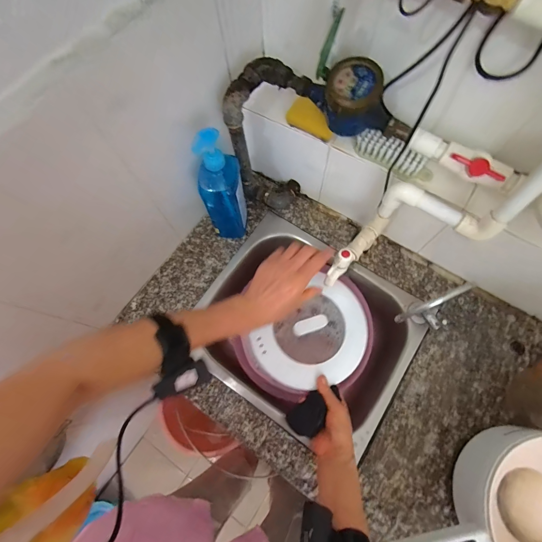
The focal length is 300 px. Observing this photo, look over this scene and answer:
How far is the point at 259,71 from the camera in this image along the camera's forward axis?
0.50m

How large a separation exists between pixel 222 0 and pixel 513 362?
80.9 cm

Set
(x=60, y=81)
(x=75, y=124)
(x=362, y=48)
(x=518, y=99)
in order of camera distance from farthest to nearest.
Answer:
(x=362, y=48) → (x=518, y=99) → (x=75, y=124) → (x=60, y=81)

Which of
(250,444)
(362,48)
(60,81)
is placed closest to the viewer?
(60,81)

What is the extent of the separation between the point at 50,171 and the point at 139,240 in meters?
0.22

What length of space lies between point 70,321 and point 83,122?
12.84 inches

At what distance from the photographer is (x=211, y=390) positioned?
0.58 meters

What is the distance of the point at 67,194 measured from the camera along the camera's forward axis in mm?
411

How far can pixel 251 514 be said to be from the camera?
1.08 metres

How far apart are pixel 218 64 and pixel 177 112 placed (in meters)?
0.11

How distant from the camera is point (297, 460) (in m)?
0.54

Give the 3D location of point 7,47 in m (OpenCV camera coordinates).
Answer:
(-0.256, -0.218, 0.292)

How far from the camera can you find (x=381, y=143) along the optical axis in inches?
19.99

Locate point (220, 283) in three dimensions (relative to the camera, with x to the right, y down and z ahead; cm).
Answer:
(-11.1, 2.8, 66.1)

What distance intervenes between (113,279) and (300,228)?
16.05 inches

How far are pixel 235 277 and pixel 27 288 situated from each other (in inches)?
14.11

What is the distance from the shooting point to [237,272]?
66.8 cm

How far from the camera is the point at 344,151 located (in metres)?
0.55

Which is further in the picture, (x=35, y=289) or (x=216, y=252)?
(x=216, y=252)

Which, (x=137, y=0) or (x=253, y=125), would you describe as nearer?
(x=137, y=0)

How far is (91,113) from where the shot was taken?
0.38 metres

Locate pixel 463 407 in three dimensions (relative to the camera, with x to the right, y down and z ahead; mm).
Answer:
(360, 255, 560)
